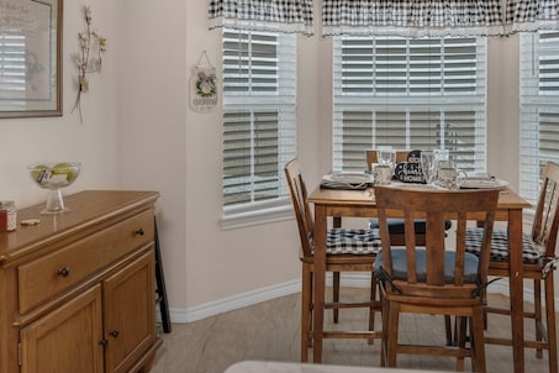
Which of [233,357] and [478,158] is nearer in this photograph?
[233,357]

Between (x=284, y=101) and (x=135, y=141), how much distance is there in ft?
3.65

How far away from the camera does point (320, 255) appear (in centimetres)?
304

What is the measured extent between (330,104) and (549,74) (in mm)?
1493

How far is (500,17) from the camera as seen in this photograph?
4.36 metres

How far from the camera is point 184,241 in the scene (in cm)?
396

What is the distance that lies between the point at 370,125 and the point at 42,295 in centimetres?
300

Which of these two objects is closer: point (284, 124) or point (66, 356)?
point (66, 356)

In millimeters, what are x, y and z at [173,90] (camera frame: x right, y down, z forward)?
(-650, -586, 3852)

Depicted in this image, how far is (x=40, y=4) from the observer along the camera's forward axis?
115 inches

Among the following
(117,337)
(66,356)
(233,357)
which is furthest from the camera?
(233,357)

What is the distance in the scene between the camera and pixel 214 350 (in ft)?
11.5

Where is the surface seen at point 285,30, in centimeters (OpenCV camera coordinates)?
(4, -105, 422)

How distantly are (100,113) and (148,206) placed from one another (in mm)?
842

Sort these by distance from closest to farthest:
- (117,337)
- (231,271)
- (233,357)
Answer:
1. (117,337)
2. (233,357)
3. (231,271)

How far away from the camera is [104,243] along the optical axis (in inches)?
104

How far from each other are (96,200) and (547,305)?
7.02ft

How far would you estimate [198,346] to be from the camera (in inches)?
140

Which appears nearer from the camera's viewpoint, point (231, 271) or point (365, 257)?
point (365, 257)

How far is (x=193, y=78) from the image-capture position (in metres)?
3.87

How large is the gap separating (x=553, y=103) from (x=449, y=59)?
787mm

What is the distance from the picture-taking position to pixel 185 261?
3.97 metres

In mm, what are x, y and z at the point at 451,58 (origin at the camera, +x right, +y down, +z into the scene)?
(1240, -924, 4554)
